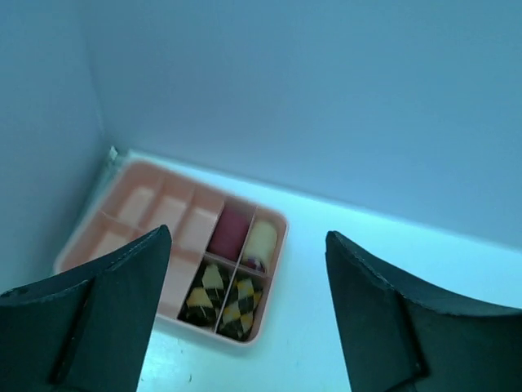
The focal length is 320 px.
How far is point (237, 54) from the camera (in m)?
0.463
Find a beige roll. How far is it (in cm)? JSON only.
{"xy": [263, 238], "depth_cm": 57.4}
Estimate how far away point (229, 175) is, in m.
0.699
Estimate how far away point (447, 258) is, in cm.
74.2
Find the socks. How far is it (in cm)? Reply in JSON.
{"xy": [204, 294], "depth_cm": 49.9}
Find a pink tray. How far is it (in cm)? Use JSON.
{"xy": [254, 270], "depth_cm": 54.1}
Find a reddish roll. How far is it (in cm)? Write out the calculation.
Location: (231, 231)
Opposite edges: (216, 226), (245, 238)
Span in pixels = √((245 - 216)² + (238 - 226)²) = 31 px
True span ≈ 5.7 cm
Depth = focal length × true span / span in pixels = 320 × 5.7 / 31 = 58.8 cm
